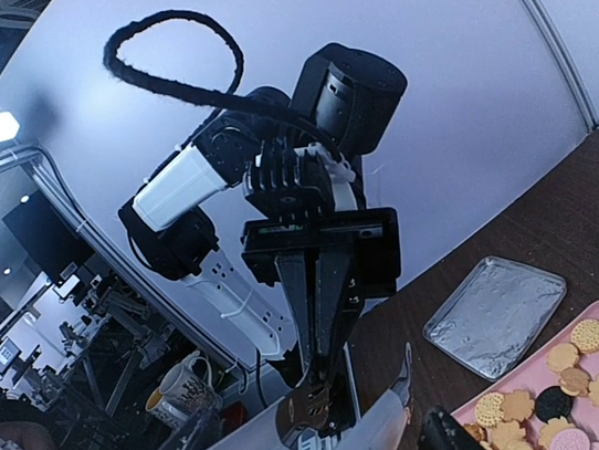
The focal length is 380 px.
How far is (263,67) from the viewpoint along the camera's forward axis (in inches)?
24.49

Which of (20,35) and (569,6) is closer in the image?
(569,6)

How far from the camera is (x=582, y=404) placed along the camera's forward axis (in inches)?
11.81

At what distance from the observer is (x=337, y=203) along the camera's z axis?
25.1 cm

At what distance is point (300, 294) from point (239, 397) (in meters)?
0.713

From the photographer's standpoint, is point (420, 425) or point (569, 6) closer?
point (420, 425)

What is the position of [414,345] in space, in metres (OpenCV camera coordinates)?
(0.190, 0.200, 0.580)

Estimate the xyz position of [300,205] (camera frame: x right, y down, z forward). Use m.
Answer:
(0.000, -0.010, 0.192)

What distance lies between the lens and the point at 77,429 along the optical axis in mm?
2370

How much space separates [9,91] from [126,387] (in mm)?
3505

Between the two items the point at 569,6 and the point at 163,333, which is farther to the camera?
the point at 163,333

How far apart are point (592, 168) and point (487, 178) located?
22.4cm

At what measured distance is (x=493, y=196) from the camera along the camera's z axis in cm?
71.5

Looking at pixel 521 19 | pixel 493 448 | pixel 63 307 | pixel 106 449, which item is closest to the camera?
pixel 493 448

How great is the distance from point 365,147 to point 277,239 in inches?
3.67

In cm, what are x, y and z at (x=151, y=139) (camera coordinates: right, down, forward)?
(-28.1, -16.1, 66.5)

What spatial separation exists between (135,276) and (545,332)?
77.9 centimetres

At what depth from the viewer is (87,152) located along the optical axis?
66.7cm

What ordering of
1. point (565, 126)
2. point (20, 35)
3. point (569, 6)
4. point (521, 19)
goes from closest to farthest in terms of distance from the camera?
point (569, 6)
point (521, 19)
point (565, 126)
point (20, 35)

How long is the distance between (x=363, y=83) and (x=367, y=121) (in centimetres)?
2.8

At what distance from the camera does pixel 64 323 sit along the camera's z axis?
11.425ft

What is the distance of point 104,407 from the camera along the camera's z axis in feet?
9.811

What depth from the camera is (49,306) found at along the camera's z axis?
3.490 meters
